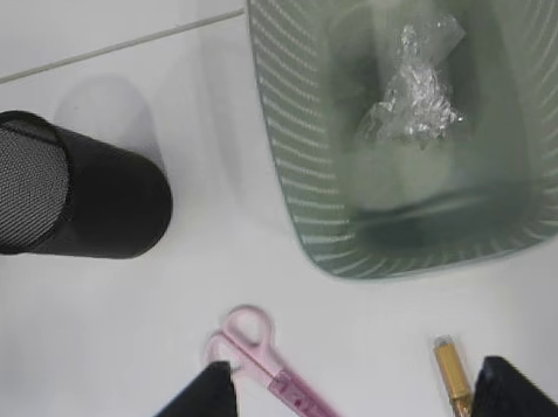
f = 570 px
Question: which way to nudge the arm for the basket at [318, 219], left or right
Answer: Left.

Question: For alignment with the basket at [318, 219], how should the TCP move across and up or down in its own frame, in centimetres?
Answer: 1.5 centimeters to the left, 4.6 centimeters down.

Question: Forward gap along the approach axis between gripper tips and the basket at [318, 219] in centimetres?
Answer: About 21.3 centimeters.

